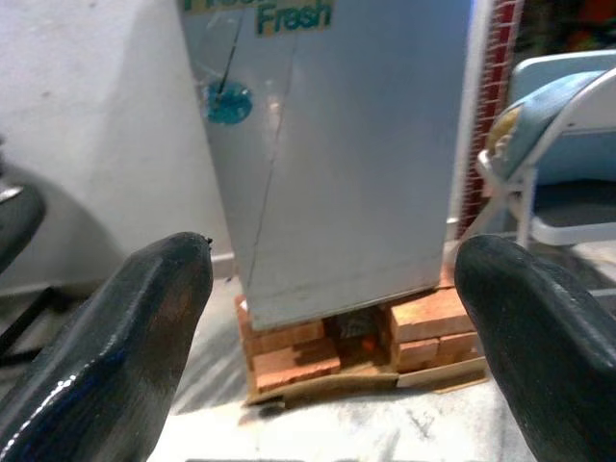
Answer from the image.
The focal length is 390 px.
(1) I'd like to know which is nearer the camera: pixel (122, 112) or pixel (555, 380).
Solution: pixel (555, 380)
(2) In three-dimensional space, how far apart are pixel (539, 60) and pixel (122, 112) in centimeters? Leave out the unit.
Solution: 106.3
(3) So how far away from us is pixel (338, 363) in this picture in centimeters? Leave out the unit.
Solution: 94.0
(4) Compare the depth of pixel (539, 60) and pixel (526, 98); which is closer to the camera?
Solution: pixel (526, 98)
